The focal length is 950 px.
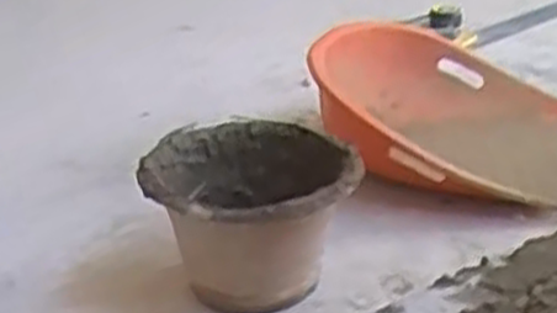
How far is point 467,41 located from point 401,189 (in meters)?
0.741

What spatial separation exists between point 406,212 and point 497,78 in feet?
1.420

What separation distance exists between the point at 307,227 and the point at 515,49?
1.055 metres

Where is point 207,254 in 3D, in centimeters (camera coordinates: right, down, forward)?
(-7.6, 10.5, 101.6)

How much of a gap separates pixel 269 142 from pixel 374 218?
17.9cm

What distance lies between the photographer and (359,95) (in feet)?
4.957

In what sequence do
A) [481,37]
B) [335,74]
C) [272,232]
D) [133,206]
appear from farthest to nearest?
[481,37] → [335,74] → [133,206] → [272,232]

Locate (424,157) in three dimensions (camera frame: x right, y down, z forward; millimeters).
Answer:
(195, 1, 1281)

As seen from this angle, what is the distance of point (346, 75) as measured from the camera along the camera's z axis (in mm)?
1493

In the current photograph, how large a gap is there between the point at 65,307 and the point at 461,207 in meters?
0.528

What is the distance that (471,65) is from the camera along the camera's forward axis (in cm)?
158.7

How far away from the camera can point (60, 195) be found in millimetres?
1420

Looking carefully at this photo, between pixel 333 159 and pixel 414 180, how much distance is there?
0.580 feet

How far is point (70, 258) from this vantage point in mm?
1229

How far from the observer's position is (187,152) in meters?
1.150

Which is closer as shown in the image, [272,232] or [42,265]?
[272,232]

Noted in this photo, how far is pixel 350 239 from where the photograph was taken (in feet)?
4.024

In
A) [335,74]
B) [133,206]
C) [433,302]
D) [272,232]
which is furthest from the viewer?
[335,74]

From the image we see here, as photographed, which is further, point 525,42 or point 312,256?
point 525,42

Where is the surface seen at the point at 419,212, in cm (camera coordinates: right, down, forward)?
(18.6, 7.4, 126.1)

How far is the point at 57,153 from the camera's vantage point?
1.511m

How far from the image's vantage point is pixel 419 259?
1217 millimetres

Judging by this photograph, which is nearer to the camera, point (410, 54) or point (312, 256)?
point (312, 256)
